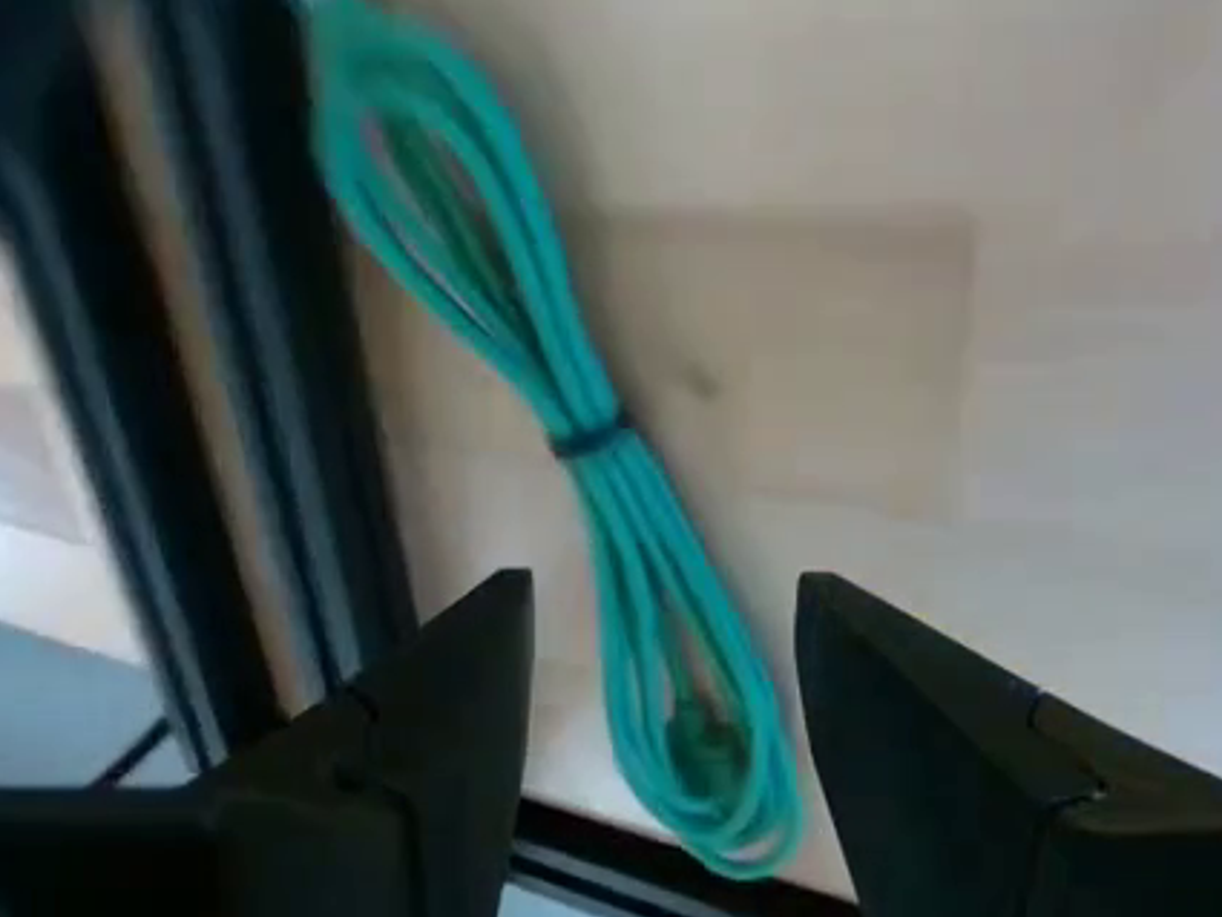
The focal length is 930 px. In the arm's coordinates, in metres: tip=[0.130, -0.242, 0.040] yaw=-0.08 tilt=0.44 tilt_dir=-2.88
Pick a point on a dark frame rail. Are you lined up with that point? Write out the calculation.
Dark frame rail: pixel (194, 441)
Where the gripper would land: (774, 417)
Offset right in the image ≈ -0.124 m
Offset up in the image ≈ -0.026 m
Image right, in the arm's axes = (cos(yaw), sin(yaw)) = (cos(-0.08), sin(-0.08)) = (0.997, -0.080)
Image up, in the arm's axes = (-sin(yaw), cos(yaw)) = (0.080, 0.997)
Move = offset right × image right + offset up × image up = -0.124 × (0.997, -0.080) + (-0.026) × (0.080, 0.997) = (-0.126, -0.016) m
Target = tip + move = (0.130, -0.242) + (-0.126, -0.016) = (0.004, -0.258) m
Length of the move = √((-0.126)² + (-0.016)²) = 0.127 m
Lined up (within 0.02 m)? 0.127 ≥ 0.02, so no
